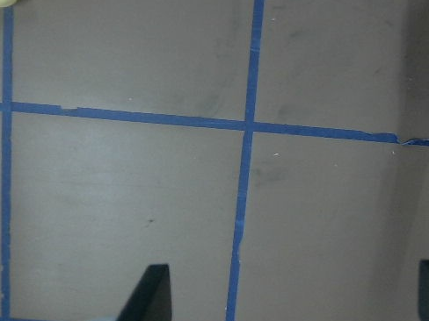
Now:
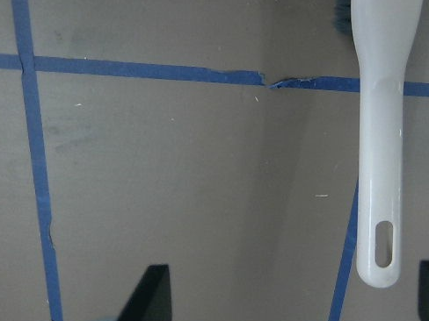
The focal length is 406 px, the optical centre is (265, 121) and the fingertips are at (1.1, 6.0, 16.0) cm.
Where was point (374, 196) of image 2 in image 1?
out of view
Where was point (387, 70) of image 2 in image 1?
out of view
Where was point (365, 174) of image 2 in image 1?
out of view
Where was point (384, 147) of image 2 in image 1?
out of view
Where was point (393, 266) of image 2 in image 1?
out of view
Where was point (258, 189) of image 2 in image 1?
[391, 219]
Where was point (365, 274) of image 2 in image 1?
out of view
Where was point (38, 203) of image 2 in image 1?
[235, 226]
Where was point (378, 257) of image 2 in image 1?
out of view
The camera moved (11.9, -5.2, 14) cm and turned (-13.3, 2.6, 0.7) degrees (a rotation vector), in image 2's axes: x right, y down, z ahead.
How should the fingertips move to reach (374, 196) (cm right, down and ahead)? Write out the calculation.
Same point in image 1: out of view, so can't triangulate
Depth by eye ≈ 22.6 cm
Right of the camera = (x - centre x) × depth / focal length = (374 - 265) × 22.6 / 406 = 6.1 cm
Down from the camera = (y - centre y) × depth / focal length = (196 - 121) × 22.6 / 406 = 4.2 cm
From the fingertips = (right, down, depth) - fingertips = (6.1, 4.2, 22.6) - (1.1, 6.0, 16.0) = (5.0, -1.8, 6.6) cm
Between the fingers? no
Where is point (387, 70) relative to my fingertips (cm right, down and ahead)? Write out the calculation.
Same point in image 1: out of view, so can't triangulate
Depth by eye ≈ 22.1 cm
Right of the camera = (x - centre x) × depth / focal length = (387 - 265) × 22.1 / 406 = 6.6 cm
Down from the camera = (y - centre y) × depth / focal length = (70 - 121) × 22.1 / 406 = -2.8 cm
From the fingertips = (right, down, depth) - fingertips = (6.6, -2.8, 22.1) - (1.1, 6.0, 16.0) = (5.5, -8.8, 6.1) cm
Between the fingers? no
